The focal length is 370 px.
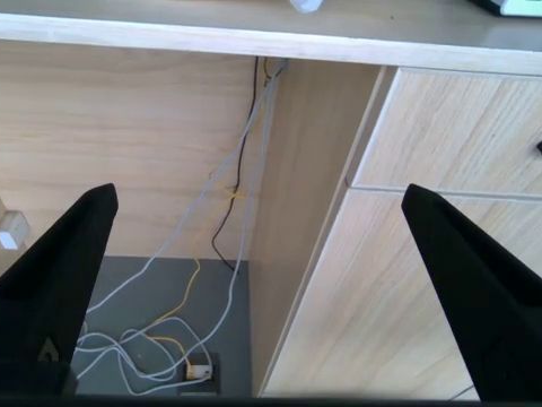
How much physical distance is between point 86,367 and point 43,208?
47.5cm

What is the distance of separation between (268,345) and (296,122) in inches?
18.29

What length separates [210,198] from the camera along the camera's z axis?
1.057m

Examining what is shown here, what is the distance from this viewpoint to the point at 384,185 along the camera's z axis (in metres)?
0.389

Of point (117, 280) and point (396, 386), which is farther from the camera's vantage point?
point (117, 280)

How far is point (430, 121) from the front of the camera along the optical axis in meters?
0.332

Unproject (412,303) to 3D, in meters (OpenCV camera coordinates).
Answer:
(0.193, 0.139, 0.532)

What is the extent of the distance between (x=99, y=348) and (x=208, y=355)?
31.1cm

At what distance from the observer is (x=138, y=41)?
222mm

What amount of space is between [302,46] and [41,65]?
0.760 meters

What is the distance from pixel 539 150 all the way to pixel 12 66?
916mm

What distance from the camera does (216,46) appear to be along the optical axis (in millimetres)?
233

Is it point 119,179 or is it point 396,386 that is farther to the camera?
point 119,179

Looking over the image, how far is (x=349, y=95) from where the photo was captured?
1.304 feet

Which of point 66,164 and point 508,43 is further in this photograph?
point 66,164

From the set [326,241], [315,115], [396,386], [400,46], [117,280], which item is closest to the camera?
[400,46]

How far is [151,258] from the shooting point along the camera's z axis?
122.5 cm

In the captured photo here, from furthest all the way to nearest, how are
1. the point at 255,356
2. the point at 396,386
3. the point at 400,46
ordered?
the point at 255,356
the point at 396,386
the point at 400,46

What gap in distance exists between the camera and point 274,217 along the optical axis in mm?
780

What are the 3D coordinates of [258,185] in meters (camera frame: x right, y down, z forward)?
(-0.037, -0.044, 1.007)

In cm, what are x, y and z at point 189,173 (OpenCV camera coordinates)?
(-22.0, -7.8, 99.0)

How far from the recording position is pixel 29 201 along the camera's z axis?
3.366 feet

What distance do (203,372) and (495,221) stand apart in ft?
2.894
